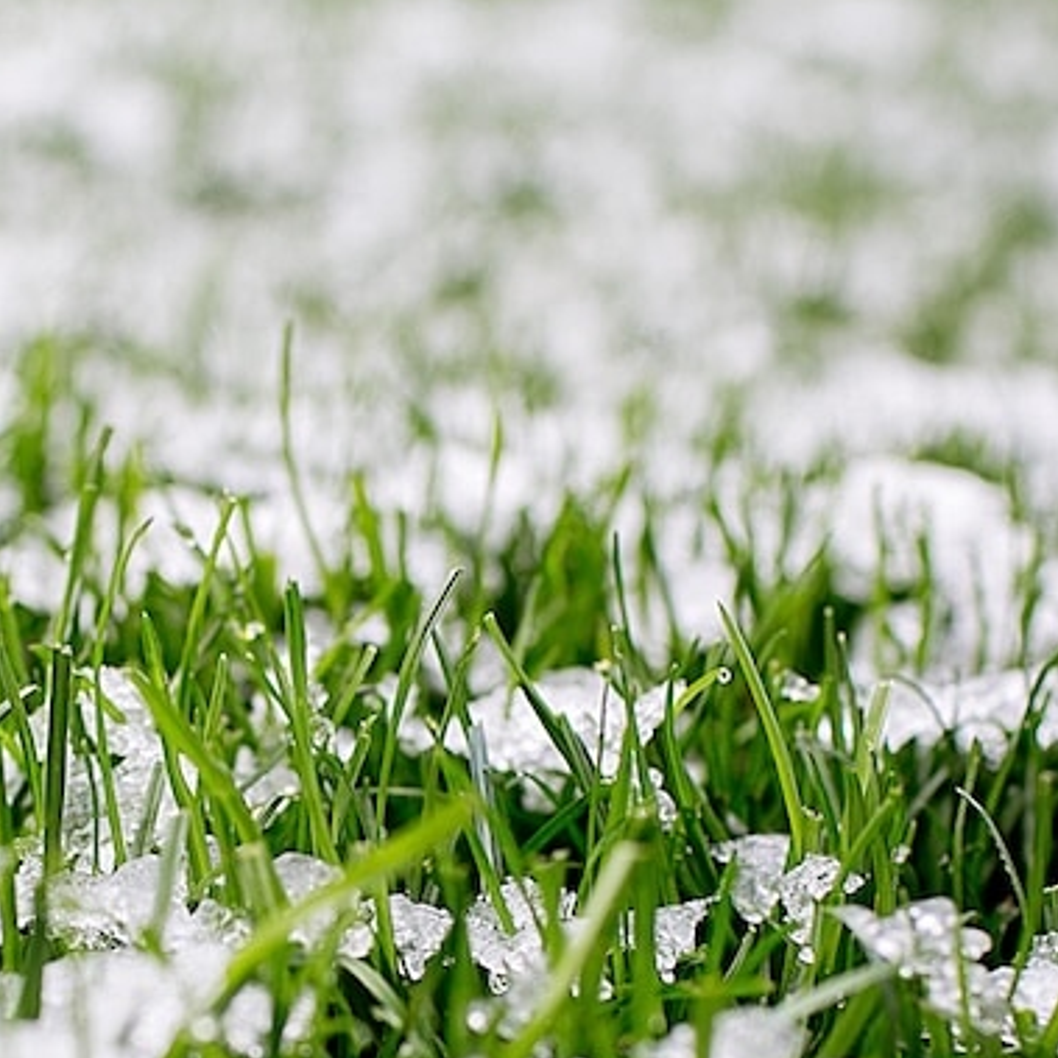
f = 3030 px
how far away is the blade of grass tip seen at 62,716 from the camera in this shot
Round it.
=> roughly 27 centimetres
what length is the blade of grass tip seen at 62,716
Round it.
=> roughly 5 centimetres
